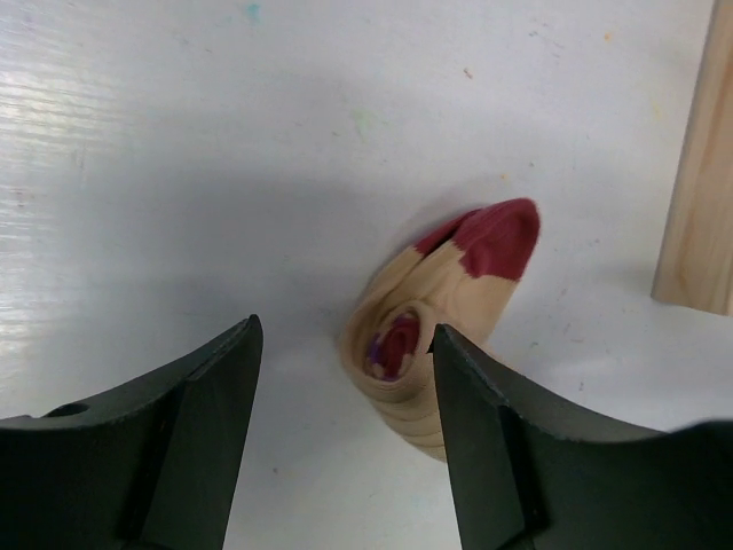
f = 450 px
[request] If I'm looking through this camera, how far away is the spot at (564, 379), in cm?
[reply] approx. 30.1 cm
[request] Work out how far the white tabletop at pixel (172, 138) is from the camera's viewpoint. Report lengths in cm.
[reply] approx. 15.8 cm
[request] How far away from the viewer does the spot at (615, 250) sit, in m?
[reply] approx. 0.300 m
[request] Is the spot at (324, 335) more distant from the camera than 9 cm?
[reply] yep
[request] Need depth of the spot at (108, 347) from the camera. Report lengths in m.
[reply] approx. 0.161 m
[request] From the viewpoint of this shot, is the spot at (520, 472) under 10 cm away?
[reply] yep
